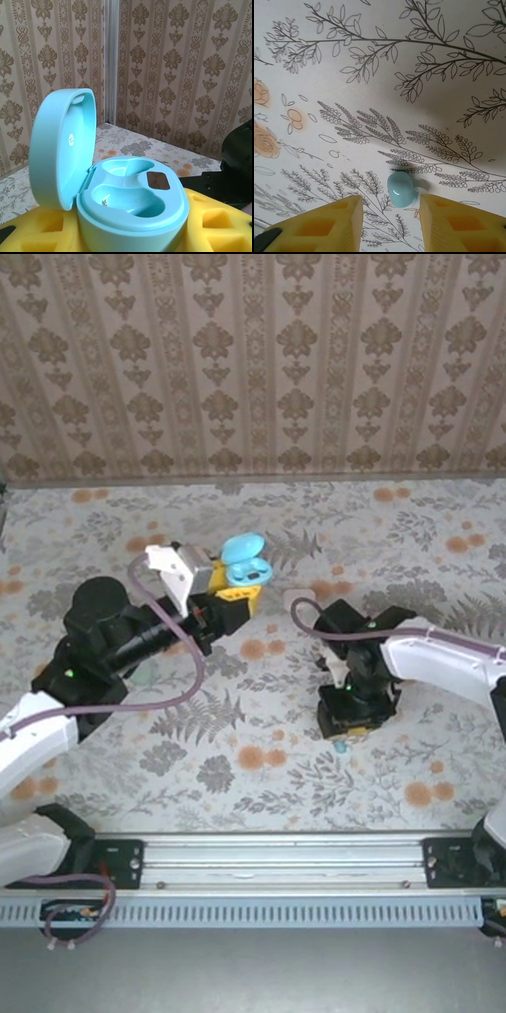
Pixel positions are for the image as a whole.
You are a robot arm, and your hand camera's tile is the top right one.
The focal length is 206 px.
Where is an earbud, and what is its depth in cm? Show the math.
Pixel: (402, 189)
Opposite edges: (393, 172), (409, 204)
Size in the image = √((409 - 393)² + (204 - 172)²) = 36 px
Actual size ≈ 2.0 cm
Distance from the camera = focal length × actual size / size in the image = 206 × 2.0 / 36 = 11.4 cm
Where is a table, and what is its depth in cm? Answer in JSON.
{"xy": [377, 79], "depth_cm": 9.3}
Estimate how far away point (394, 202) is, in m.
0.116
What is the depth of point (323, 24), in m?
0.087
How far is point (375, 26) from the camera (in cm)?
8.2
